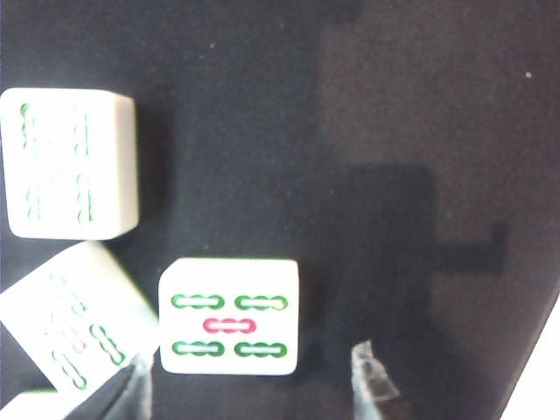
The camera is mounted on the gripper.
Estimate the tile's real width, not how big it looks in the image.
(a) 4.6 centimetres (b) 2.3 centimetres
a
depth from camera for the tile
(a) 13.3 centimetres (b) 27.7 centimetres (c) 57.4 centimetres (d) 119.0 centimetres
a
